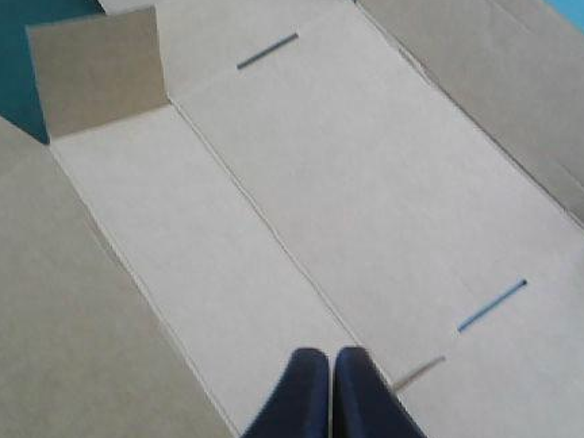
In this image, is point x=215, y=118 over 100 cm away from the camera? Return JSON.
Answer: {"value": false}
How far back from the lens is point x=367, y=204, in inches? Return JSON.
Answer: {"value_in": 19.0}
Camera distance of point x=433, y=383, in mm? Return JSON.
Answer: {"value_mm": 425}
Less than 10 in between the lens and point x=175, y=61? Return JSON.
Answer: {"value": false}
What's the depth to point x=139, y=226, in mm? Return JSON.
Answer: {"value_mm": 468}
